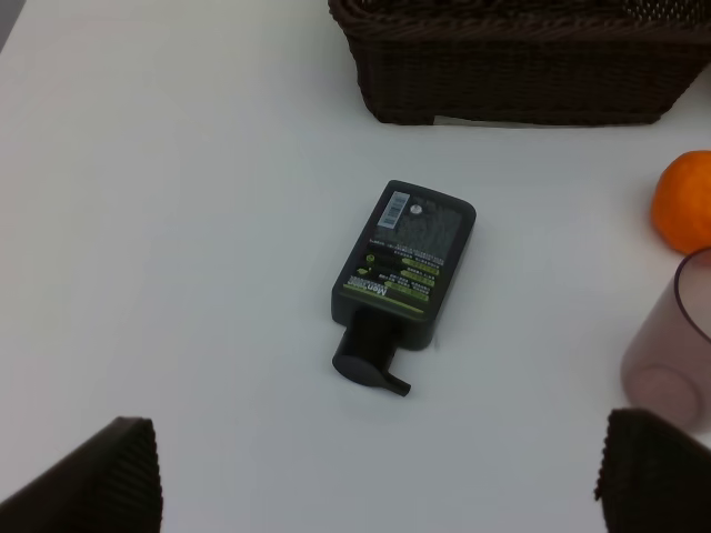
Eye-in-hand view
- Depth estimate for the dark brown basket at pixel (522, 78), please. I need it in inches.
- 19.3 in
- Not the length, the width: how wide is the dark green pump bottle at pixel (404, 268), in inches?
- 2.5 in
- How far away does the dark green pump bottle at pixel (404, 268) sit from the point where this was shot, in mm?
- 416 mm
